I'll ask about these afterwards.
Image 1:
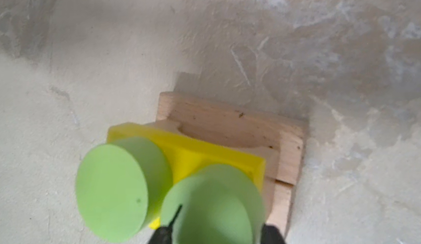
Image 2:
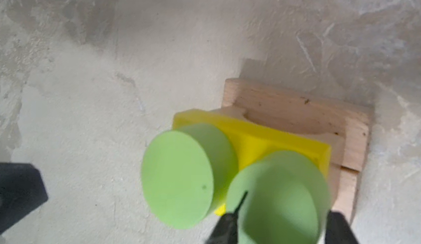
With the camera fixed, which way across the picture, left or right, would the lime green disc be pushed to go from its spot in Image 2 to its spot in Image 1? left
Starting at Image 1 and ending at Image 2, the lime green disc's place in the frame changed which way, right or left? right
